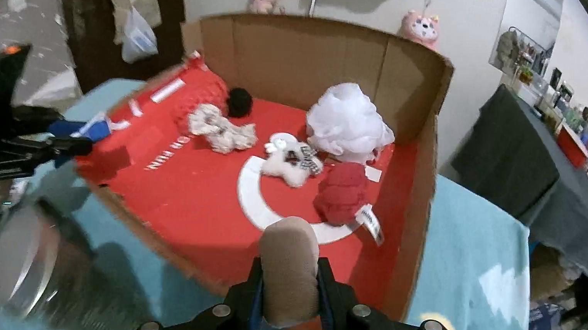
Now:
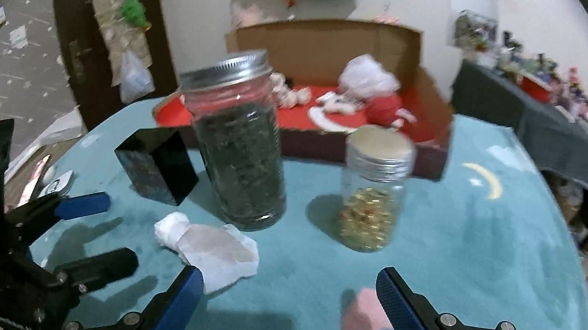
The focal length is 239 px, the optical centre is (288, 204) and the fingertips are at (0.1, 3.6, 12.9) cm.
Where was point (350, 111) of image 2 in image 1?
[298, 179]
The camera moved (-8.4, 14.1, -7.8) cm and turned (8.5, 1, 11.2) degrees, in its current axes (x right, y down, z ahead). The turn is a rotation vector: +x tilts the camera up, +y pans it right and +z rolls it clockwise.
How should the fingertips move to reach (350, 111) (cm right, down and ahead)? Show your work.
Match in image 1: (298, 179)
Lens distortion: too large to triangulate
Depth by eye ~ 30.8 cm
Right of the camera ~ 8.7 cm
Down from the camera ~ -13.0 cm
Offset = (right, down, depth) - fingertips = (8.7, -13.0, 30.8) - (0.1, 3.6, 12.9) = (8.6, -16.6, 17.9) cm
Between the fingers? no
